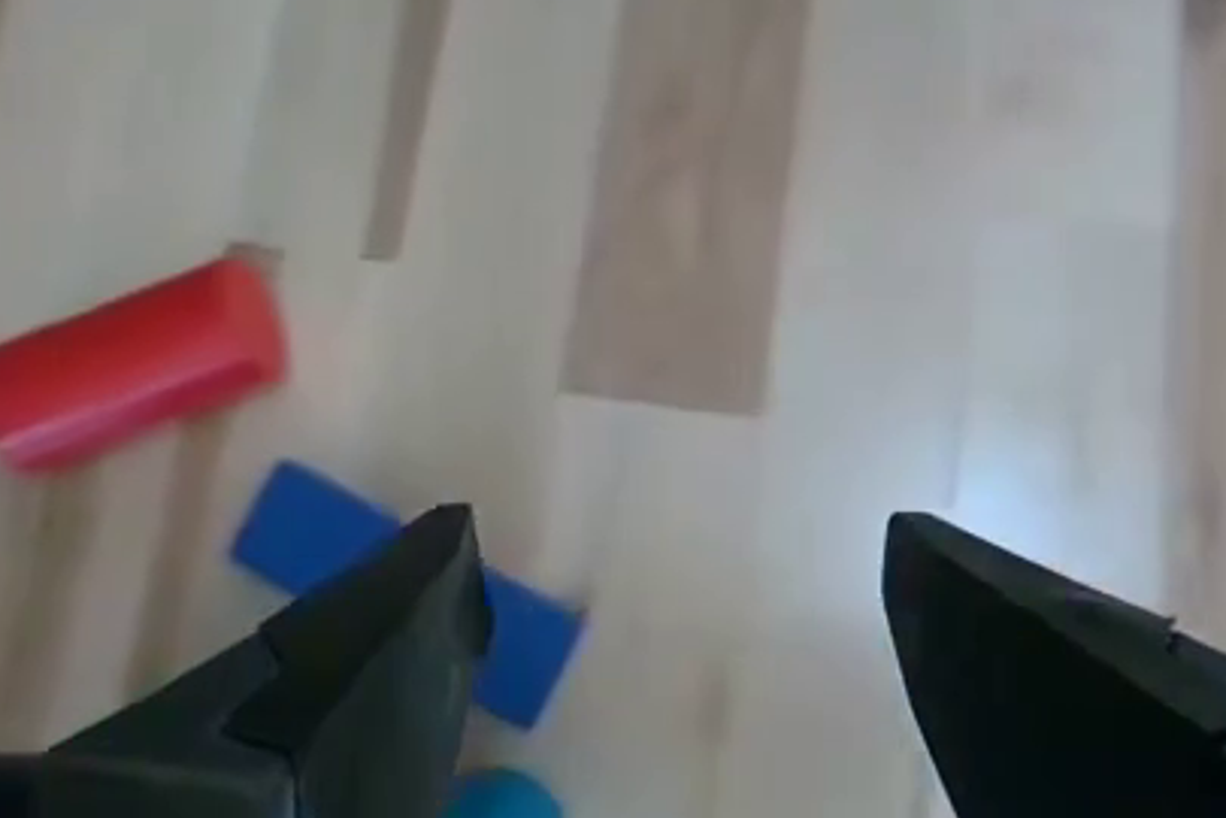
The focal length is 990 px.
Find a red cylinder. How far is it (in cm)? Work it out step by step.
Position in the image: (161, 355)
Endpoints: (102, 307), (148, 426)
Apparent size = √((148 − 102)² + (426 − 307)²) = 128 px
Physical size ≈ 2.7 cm
Distance = focal length × physical size ÷ apparent size = 990 × 2.7 ÷ 128 = 20.9 cm
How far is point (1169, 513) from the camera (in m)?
0.209
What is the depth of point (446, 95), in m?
0.243
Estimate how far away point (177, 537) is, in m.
0.224
